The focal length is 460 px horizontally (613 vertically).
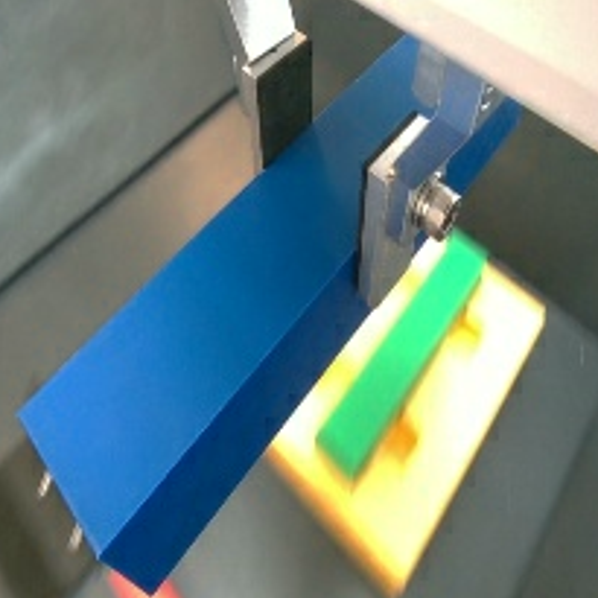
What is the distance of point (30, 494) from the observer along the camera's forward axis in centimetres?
39.8

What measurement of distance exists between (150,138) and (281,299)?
0.525 meters

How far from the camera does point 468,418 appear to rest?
372 millimetres

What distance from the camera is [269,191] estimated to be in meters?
0.137

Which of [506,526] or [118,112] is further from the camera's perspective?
[118,112]

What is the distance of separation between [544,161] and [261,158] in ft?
1.211

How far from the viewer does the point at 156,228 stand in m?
0.540

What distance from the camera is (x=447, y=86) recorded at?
10.6cm

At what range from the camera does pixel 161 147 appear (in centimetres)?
59.5

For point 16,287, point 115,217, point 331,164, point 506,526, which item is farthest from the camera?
point 115,217

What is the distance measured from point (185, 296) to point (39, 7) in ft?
1.771

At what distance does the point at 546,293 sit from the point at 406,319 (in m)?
0.195

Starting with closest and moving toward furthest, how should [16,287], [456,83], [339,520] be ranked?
[456,83] < [339,520] < [16,287]

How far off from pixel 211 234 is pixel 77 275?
1.454 ft

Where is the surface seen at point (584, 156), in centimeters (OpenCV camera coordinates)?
(24.6, -9.2, 39.0)

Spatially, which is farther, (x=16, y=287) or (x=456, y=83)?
(x=16, y=287)

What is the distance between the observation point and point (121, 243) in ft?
1.743

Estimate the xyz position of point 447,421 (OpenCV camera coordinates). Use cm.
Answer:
(12.3, 7.6, 37.1)

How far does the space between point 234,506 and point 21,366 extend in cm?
25.1

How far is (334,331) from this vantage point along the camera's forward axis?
135 millimetres

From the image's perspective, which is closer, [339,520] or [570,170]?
[339,520]

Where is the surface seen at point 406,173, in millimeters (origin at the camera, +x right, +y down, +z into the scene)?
(25, -22, 106)

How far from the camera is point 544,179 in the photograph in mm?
424
